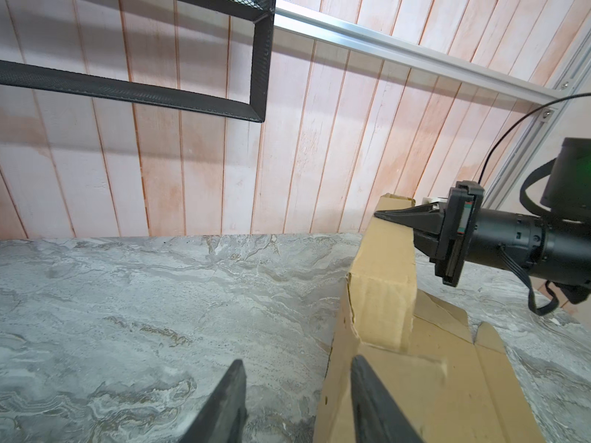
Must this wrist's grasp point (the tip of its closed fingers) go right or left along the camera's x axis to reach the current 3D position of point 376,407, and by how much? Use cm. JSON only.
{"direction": "right", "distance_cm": 2.2}

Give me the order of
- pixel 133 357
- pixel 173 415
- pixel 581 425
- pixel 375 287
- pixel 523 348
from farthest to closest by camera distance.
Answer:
pixel 523 348, pixel 581 425, pixel 133 357, pixel 173 415, pixel 375 287

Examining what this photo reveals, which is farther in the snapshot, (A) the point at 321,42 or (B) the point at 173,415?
(A) the point at 321,42

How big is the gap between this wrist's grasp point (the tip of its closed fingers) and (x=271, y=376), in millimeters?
263

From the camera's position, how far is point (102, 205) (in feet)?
1.48

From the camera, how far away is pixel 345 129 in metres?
0.52

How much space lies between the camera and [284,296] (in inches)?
16.97

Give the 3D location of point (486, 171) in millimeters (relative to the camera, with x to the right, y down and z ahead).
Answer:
(542, -132, 704)

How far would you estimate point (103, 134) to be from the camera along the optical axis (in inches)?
15.87

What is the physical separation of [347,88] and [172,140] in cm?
33.5

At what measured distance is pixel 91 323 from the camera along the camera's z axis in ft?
1.08

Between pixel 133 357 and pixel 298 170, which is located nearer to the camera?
pixel 133 357

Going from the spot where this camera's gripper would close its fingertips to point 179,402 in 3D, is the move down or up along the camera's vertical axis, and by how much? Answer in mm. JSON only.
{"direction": "down", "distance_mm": 137}

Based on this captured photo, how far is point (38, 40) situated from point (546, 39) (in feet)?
2.97

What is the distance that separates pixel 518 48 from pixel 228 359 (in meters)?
0.79

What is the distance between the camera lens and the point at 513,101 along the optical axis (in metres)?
0.61

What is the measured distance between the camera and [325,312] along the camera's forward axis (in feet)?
1.38

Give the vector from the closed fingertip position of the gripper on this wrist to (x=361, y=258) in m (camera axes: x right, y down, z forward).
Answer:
(0.056, -0.024, 0.117)

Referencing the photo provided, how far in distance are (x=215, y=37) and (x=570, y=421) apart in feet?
2.42

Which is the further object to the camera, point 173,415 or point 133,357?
point 133,357

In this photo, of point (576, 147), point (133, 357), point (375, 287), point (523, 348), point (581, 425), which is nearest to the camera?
point (375, 287)

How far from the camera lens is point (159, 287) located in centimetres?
39.8

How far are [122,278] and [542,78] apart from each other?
96.0cm

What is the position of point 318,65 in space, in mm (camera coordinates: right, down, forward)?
(42, -260, 452)

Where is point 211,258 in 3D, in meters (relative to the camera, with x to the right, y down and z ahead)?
(-0.159, 0.067, 0.472)

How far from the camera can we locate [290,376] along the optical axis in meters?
0.32

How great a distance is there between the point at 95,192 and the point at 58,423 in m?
0.33
